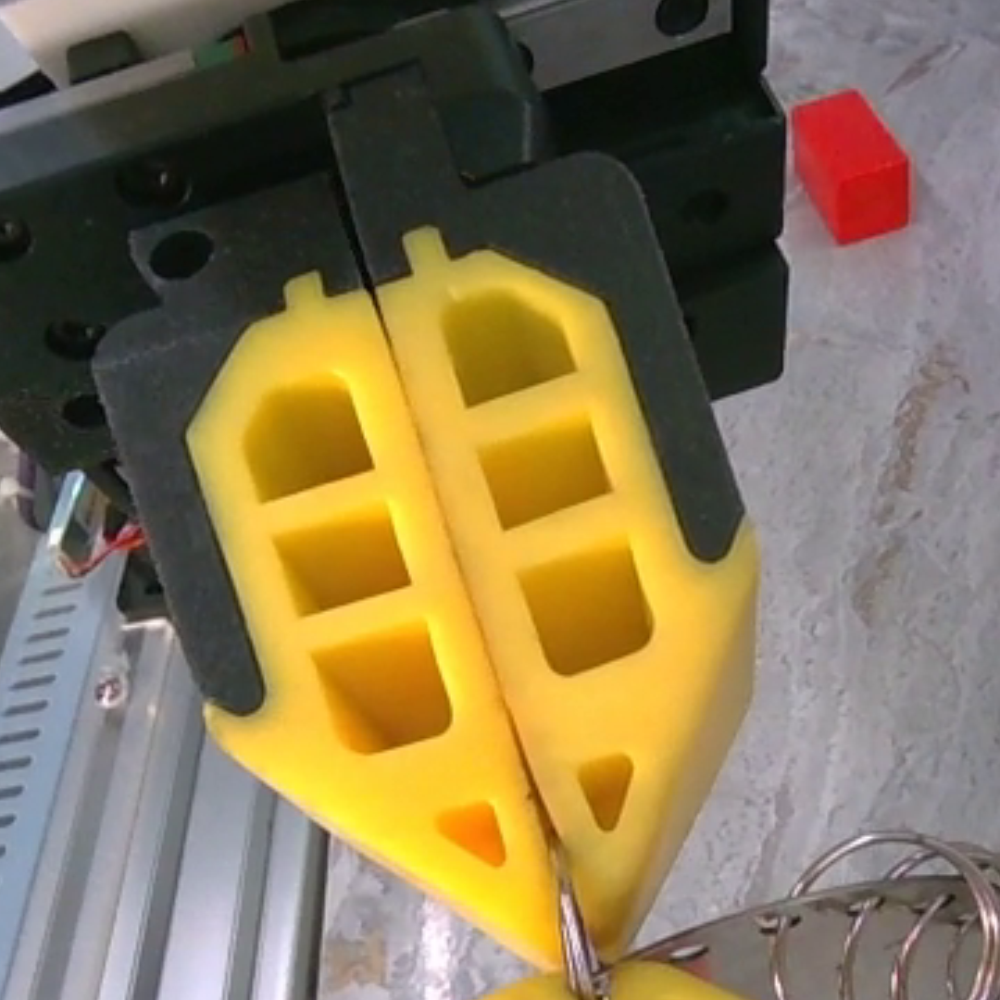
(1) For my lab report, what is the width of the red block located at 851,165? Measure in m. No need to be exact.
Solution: approximately 0.04 meters
